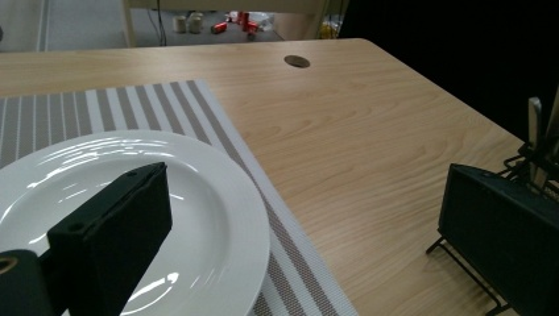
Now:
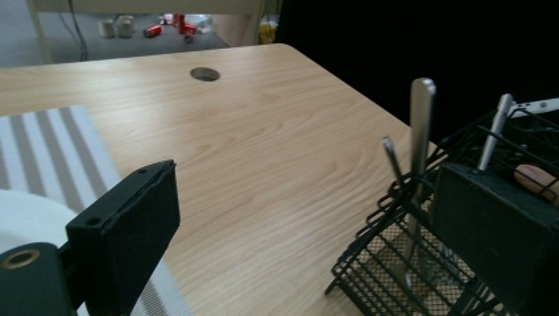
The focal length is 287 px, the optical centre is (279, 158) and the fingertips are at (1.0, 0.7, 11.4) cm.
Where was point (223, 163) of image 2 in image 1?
[323, 137]
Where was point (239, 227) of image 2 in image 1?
[344, 189]
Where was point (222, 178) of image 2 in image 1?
[324, 149]
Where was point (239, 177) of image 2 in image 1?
[339, 149]
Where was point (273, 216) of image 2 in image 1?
[373, 184]
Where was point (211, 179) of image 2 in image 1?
[315, 149]
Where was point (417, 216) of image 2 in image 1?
[548, 170]
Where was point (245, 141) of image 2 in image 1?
[341, 121]
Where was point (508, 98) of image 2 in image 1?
out of view
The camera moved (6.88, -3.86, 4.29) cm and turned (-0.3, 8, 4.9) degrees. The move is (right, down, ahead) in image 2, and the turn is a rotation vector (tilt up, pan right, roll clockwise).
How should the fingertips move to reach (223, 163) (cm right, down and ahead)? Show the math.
In image 1: (323, 137)
Lens distortion: small
Without the rotation = (323, 137) rotated by (0.3, -8, -4.9) degrees = (281, 134)
Disparity in x = 281 - 223 = 58 px
Pixels from centre = 281 - 279 = 2 px
Depth = (focal length × move right - pixels from centre × move ahead) / disparity = (287 × 6.88 - 2 × 4.29) / 58 = (1974.56 - 8.58) / 58 = 1965.98 / 58 = 33.9 cm
Right of the camera = (x - centre x) × depth / focal length = (223 - 279) × 33.9 / 287 = -6.6 cm
Down from the camera = (y - centre y) × depth / focal length = (163 - 158) × 33.9 / 287 = 0.6 cm
Offset = (right, down, depth) - fingertips = (-6.6, 0.6, 33.9) - (1.0, 0.7, 11.4) = (-7.6, -0.1, 22.5) cm
Is that point where the fingertips would close? no
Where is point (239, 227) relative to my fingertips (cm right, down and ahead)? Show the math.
In image 1: (344, 189)
Lens distortion: small
Without the rotation = (344, 189) rotated by (0.3, -8, -4.9) degrees = (305, 183)
Disparity in x = 305 - 239 = 66 px
Pixels from centre = 305 - 279 = 26 px
Depth = (focal length × move right - pixels from centre × move ahead) / disparity = (287 × 6.88 - 26 × 4.29) / 66 = (1974.56 - 111.54) / 66 = 1863.02 / 66 = 28.2 cm
Right of the camera = (x - centre x) × depth / focal length = (239 - 279) × 28.2 / 287 = -3.9 cm
Down from the camera = (y - centre y) × depth / focal length = (227 - 158) × 28.2 / 287 = 6.8 cm
Offset = (right, down, depth) - fingertips = (-3.9, 6.8, 28.2) - (1.0, 0.7, 11.4) = (-4.9, 6.1, 16.8) cm
Is that point where the fingertips would close? no
